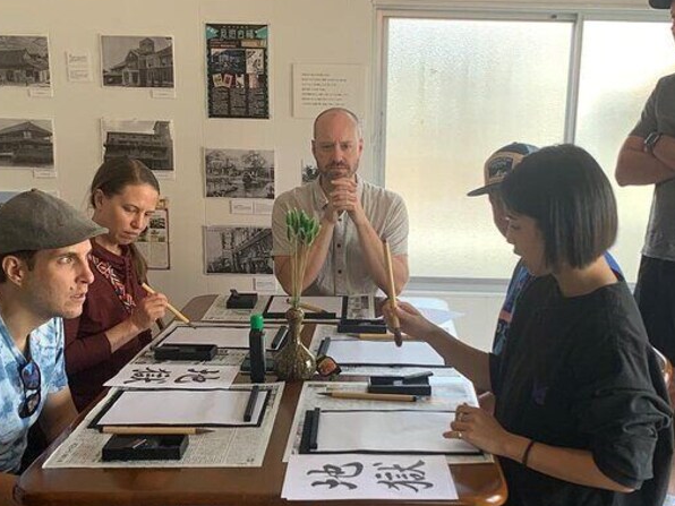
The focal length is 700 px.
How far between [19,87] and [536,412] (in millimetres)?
2639

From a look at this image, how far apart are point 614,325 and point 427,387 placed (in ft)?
1.41

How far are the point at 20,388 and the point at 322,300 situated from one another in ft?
3.25

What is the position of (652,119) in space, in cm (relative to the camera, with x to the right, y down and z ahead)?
(101, -43, 223)

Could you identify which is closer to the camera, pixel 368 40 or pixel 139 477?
pixel 139 477

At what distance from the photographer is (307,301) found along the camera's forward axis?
220 cm

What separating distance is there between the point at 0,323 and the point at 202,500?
0.64m

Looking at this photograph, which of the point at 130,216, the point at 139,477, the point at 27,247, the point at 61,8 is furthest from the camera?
the point at 61,8

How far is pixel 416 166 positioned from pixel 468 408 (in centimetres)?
203

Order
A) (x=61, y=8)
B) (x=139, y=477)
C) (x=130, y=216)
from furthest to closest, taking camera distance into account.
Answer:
(x=61, y=8) → (x=130, y=216) → (x=139, y=477)

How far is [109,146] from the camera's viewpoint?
3059 mm

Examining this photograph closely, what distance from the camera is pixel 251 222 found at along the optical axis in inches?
122

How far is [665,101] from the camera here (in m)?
2.17

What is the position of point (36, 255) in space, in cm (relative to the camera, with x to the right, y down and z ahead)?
(-59, 0, 141)

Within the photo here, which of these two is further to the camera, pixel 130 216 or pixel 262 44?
pixel 262 44

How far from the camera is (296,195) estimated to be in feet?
8.26

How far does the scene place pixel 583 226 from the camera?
1.20m

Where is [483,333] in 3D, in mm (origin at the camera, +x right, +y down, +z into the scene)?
(672, 370, 3236)

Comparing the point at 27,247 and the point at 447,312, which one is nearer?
the point at 27,247

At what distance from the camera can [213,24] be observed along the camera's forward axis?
2952 millimetres

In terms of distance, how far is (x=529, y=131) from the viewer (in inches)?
122

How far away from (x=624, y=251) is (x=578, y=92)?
76 centimetres

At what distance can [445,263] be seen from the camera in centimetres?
326
